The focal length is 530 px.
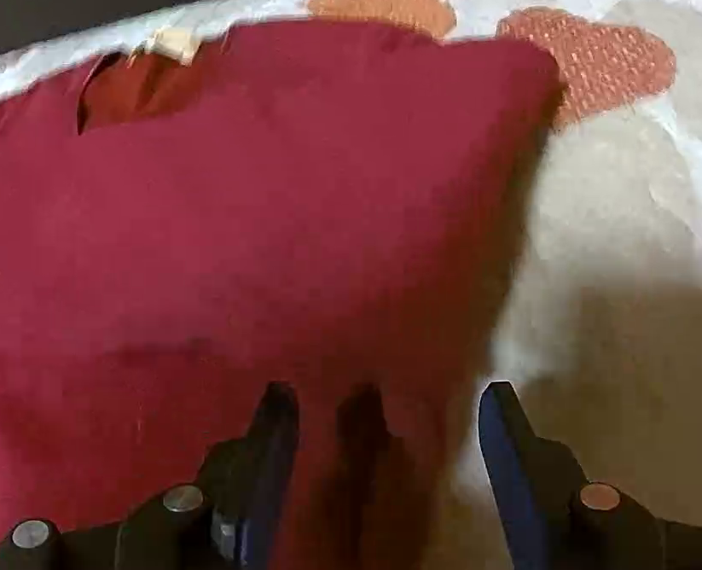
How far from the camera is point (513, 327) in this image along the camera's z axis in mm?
162

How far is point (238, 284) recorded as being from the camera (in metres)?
0.17

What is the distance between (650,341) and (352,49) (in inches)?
6.99

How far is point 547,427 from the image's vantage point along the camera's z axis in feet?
0.48

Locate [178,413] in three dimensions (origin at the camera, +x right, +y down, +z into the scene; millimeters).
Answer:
(-51, 38, 148)

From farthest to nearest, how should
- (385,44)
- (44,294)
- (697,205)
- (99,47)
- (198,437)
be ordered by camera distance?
(99,47)
(385,44)
(44,294)
(697,205)
(198,437)

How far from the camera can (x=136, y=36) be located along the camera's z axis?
340 mm

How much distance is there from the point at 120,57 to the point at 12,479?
0.864 ft

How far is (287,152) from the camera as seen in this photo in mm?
198

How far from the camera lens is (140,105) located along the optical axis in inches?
10.24

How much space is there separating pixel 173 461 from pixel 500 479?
0.09m

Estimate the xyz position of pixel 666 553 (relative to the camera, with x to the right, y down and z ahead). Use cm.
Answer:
(4.8, 4.2, 6.3)

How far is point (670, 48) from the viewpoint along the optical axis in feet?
0.67

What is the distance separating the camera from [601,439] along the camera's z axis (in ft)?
0.45

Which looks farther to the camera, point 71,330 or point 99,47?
point 99,47

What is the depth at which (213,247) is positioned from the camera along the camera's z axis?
0.589ft

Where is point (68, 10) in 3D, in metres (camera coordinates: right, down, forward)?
(-0.281, -0.262, 0.410)

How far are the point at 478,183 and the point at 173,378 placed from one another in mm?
117

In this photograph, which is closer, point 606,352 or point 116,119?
point 606,352

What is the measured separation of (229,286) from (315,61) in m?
0.12

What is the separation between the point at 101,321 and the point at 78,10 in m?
0.40

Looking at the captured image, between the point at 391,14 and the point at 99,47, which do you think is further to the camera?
the point at 99,47

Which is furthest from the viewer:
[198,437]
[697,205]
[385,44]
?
[385,44]
